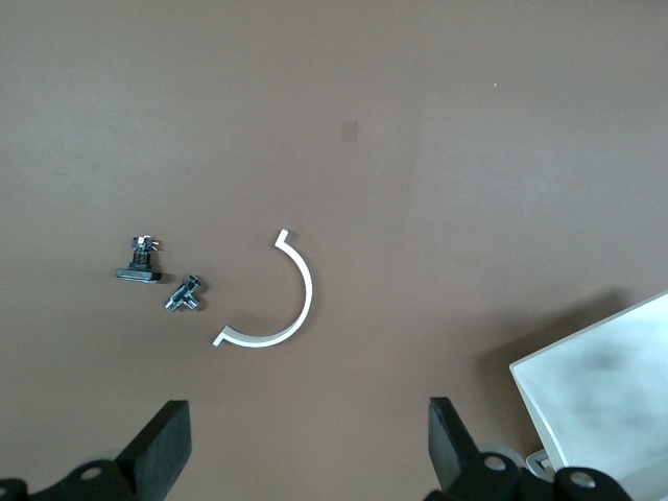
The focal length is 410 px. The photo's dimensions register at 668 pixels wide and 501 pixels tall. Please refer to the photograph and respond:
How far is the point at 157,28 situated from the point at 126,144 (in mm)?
164

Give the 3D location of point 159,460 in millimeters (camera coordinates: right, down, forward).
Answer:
(-55, 64, 124)

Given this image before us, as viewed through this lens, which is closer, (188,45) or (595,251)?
(188,45)

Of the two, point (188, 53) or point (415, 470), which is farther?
point (415, 470)

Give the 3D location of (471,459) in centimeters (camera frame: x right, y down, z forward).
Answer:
(3.7, 5.6, 11.0)

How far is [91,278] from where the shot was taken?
590 mm

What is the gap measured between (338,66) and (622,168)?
0.435 m

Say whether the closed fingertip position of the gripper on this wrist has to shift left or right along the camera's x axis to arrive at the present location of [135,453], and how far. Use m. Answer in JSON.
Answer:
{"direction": "left", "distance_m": 0.048}

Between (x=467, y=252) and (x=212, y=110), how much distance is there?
1.369 ft

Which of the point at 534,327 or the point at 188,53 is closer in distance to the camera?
the point at 188,53

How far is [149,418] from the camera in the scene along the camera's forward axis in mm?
616

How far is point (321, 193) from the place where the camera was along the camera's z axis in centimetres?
58.1

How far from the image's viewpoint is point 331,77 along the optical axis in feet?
1.844

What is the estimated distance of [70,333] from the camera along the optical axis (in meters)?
0.599

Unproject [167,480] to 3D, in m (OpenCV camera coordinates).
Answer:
(-0.054, 0.072, 0.128)

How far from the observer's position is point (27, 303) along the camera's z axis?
0.593m

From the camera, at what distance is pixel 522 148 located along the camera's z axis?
57.7 centimetres

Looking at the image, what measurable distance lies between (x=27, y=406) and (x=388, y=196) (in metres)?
0.630

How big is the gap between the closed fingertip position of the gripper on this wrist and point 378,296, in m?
0.441

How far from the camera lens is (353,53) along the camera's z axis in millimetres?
559

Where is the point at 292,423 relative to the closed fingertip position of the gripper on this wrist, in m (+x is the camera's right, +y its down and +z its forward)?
(-0.058, 0.197, 0.456)

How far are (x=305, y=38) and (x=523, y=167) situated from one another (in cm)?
35.8

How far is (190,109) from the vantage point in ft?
1.852

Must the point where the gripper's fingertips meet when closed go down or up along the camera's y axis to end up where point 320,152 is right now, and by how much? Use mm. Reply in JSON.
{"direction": "up", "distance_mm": 207}

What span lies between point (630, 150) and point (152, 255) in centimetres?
70.9
